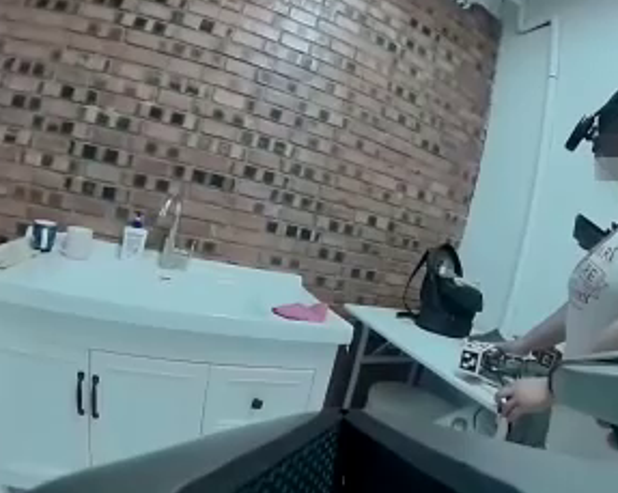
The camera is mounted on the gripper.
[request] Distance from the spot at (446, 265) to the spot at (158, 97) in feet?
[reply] A string stretched from the spot at (158, 97) to the spot at (446, 265) would measure 4.1 ft.
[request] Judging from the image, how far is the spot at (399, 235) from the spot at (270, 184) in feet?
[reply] The spot at (270, 184) lies at a distance from the spot at (399, 235) of about 2.1 ft.
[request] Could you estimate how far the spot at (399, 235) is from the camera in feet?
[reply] From where the picture was taken, the spot at (399, 235) is about 4.9 ft away.
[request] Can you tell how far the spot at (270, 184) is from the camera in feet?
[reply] Seen from the camera, the spot at (270, 184) lies at a depth of 4.1 ft.
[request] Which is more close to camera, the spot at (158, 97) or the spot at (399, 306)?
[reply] Checking the spot at (158, 97) against the spot at (399, 306), the one with less depth is the spot at (158, 97).
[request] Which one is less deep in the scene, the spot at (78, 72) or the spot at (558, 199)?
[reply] Of the spot at (78, 72) and the spot at (558, 199), the shallower in depth is the spot at (78, 72).
